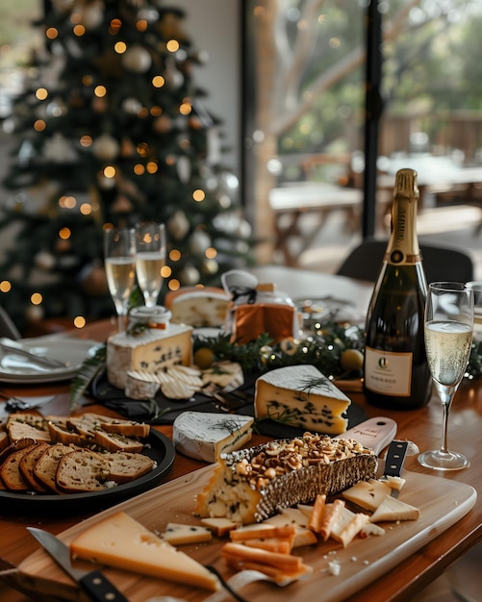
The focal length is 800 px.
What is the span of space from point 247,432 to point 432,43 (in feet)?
13.1

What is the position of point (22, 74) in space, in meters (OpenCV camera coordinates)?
(-1.32, -1.37, 4.82)

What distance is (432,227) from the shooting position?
4.95m

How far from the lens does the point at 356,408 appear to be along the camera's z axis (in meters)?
1.46

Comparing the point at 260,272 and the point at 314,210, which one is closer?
the point at 260,272

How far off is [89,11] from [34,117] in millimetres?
630

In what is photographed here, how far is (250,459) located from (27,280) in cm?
353

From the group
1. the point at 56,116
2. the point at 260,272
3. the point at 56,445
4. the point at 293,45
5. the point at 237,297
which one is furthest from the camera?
the point at 293,45

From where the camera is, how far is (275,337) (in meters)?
1.76

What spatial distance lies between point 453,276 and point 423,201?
8.10 feet

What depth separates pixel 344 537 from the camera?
0.95 m

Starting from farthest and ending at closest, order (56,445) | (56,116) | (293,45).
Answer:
(293,45) > (56,116) > (56,445)

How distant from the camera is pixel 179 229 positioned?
4.36 m

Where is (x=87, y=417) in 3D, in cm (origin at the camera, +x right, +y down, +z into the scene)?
(-26, 20, 133)

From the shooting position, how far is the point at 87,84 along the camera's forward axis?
425 centimetres

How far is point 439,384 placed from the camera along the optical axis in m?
1.23

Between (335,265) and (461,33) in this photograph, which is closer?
(461,33)

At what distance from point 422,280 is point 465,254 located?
116cm

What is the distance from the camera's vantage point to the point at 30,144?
4.30m

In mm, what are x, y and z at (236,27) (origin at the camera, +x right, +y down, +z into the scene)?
(-35, -1964, 5715)

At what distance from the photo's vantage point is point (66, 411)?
148cm

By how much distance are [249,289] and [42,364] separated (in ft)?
1.55

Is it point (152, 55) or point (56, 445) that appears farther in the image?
point (152, 55)
